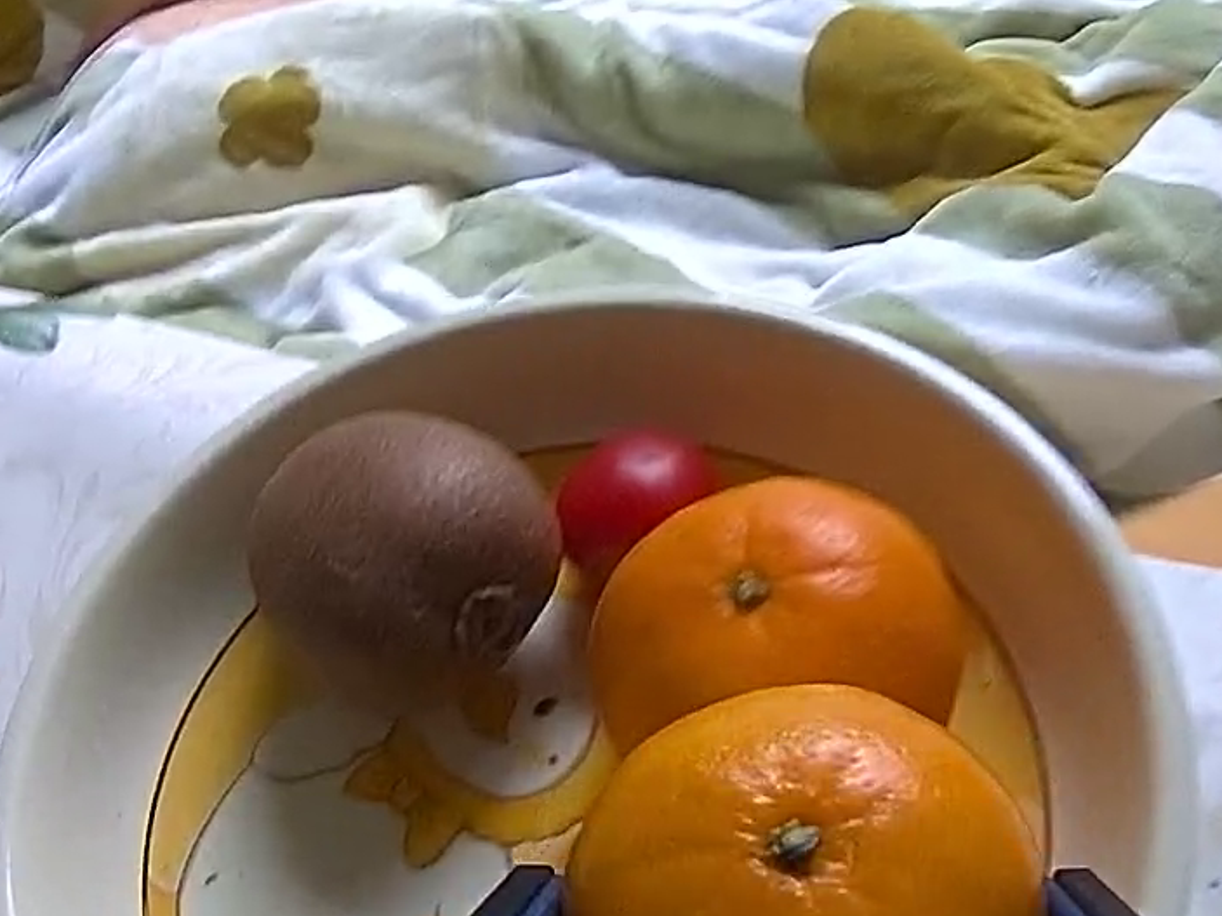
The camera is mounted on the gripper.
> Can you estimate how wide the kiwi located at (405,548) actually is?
Best guess: 5.0 centimeters.
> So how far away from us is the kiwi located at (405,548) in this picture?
It's roughly 20.5 centimeters from the lens.
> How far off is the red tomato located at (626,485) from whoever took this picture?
Roughly 22.7 centimeters from the viewpoint.
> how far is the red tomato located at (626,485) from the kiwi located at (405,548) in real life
I get 4.2 centimeters.
